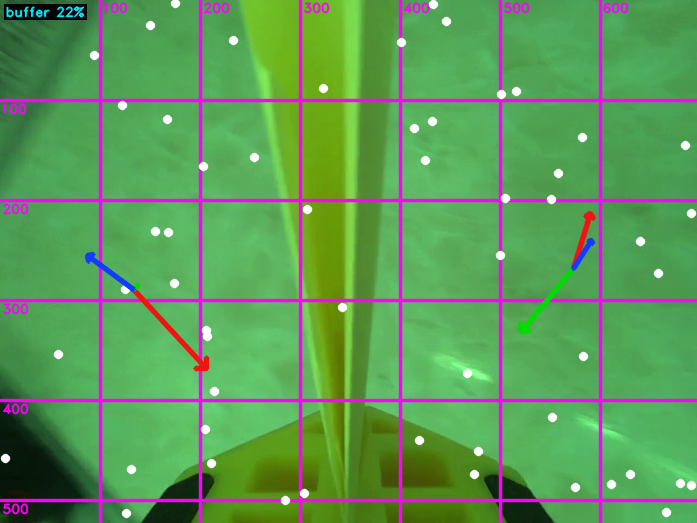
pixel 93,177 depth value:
491 millimetres
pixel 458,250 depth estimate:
298 millimetres
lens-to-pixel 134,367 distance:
388 millimetres
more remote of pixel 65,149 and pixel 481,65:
pixel 65,149
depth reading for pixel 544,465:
245 millimetres
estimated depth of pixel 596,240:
267 millimetres
